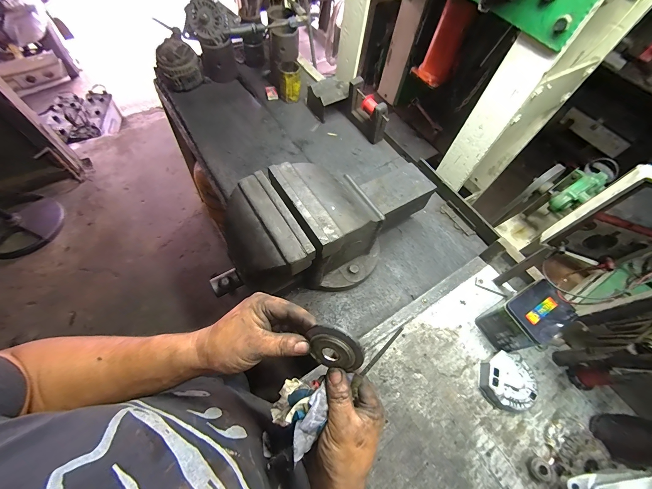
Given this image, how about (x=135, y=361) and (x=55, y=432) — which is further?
(x=135, y=361)

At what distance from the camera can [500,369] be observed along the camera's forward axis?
58.7cm

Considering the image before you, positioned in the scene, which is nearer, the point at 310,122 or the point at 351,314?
the point at 351,314

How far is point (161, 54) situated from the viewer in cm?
95.7

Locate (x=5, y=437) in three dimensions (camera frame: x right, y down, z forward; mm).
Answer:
(-224, 135, 195)

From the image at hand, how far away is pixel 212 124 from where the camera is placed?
1.007 meters

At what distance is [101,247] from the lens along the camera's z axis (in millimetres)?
1571

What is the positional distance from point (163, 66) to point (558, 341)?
1.454 m

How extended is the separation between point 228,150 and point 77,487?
86.6 centimetres

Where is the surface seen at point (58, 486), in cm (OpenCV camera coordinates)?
(-17.9, 16.2, 18.7)

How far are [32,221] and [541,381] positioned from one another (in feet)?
7.535

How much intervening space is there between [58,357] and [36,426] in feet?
0.443

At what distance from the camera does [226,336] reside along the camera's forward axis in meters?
0.313

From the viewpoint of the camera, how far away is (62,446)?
0.208 m

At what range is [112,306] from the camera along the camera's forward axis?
1.536m

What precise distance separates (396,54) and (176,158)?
59.18 inches

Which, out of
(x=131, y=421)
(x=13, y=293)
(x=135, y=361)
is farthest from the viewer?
(x=13, y=293)

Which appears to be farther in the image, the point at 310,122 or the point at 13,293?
the point at 13,293

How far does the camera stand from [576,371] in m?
0.608

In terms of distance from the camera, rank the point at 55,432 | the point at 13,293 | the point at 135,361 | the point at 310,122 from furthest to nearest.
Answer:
1. the point at 13,293
2. the point at 310,122
3. the point at 135,361
4. the point at 55,432

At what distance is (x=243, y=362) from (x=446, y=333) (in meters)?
0.511

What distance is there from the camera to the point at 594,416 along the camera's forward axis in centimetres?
59.7

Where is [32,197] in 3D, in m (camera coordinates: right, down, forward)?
(-1.735, -0.279, 1.648)
